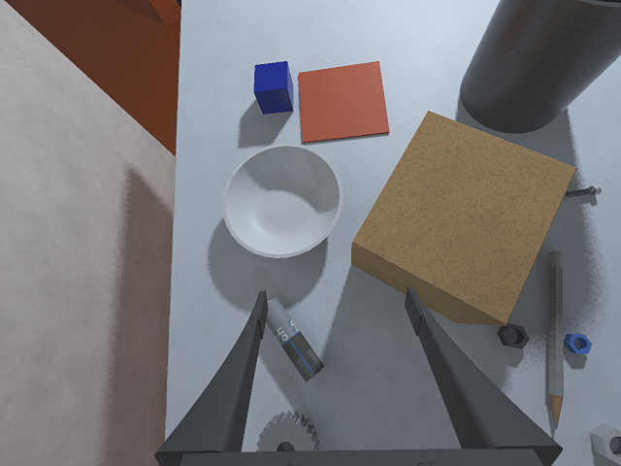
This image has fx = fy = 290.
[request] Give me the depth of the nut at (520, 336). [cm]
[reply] 21.7 cm
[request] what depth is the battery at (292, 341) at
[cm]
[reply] 22.3 cm
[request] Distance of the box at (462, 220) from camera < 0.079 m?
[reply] no
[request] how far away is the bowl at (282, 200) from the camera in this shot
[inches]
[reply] 10.7 in
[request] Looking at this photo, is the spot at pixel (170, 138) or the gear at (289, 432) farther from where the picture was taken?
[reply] the spot at pixel (170, 138)
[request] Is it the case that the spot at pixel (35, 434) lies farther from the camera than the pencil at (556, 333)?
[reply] yes
